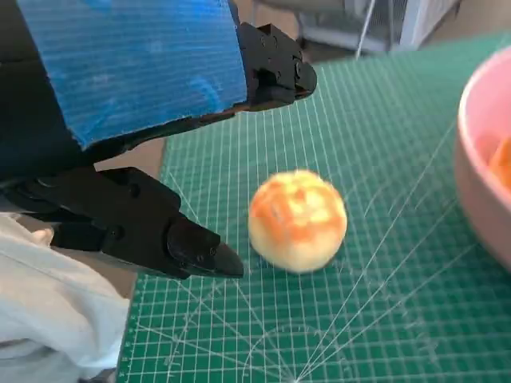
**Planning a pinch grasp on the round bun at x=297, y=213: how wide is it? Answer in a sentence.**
The width across the round bun at x=297, y=213 works out to 75 millimeters.

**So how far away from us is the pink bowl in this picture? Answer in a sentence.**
The depth at the pink bowl is 217 millimeters.

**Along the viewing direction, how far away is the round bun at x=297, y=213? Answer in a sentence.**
In camera coordinates, the round bun at x=297, y=213 has a depth of 220 millimeters.

